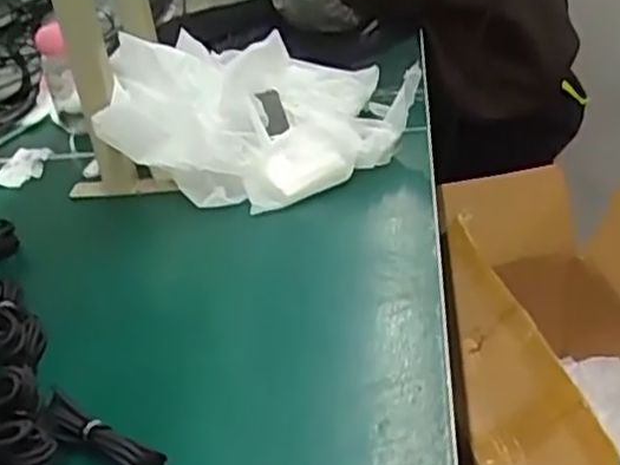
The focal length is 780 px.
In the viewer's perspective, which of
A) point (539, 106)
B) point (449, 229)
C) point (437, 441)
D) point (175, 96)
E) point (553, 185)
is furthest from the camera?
point (539, 106)

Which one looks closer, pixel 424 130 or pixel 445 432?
pixel 445 432

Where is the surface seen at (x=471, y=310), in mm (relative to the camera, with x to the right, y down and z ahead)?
(177, 86, 859)

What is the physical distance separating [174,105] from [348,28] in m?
0.404

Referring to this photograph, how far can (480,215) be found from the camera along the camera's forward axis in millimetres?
1030

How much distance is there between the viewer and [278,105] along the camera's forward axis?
2.820 feet

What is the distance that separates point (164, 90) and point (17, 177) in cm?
21.8

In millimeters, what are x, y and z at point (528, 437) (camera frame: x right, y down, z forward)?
(203, 191, 733)

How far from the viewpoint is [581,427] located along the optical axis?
698 mm

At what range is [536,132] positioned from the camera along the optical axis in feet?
4.416

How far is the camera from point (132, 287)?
2.352ft

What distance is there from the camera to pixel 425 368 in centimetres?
55.5

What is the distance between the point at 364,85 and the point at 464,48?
0.259 meters

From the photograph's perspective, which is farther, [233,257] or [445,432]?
[233,257]

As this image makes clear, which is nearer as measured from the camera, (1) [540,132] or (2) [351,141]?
(2) [351,141]

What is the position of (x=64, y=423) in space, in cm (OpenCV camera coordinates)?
(-16.5, 12.8, 51.6)

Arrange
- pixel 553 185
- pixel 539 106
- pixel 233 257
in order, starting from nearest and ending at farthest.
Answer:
pixel 233 257, pixel 553 185, pixel 539 106

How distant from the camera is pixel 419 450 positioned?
0.493m

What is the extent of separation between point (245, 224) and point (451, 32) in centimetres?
47.0

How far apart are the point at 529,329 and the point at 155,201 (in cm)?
39.9

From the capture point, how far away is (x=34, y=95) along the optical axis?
1.106 metres

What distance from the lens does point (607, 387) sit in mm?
931

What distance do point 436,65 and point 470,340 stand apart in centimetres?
49.6
